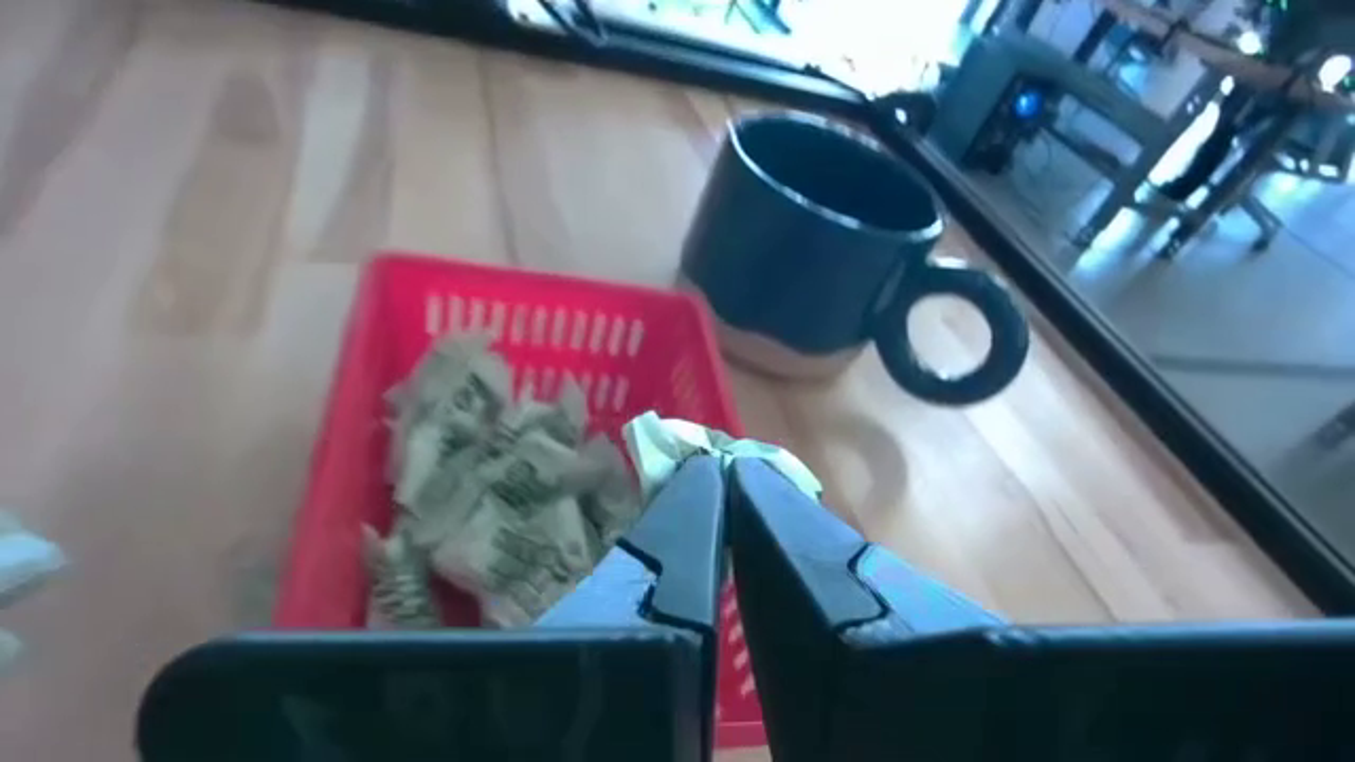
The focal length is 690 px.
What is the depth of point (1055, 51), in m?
2.99
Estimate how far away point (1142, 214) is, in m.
3.17
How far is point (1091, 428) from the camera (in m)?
0.37
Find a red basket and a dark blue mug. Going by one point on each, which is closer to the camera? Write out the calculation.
Red basket: at (608, 335), depth ≈ 24.6 cm
Dark blue mug: at (811, 267), depth ≈ 27.9 cm
Comparison: 24.6 < 27.9
Closer to the camera: red basket
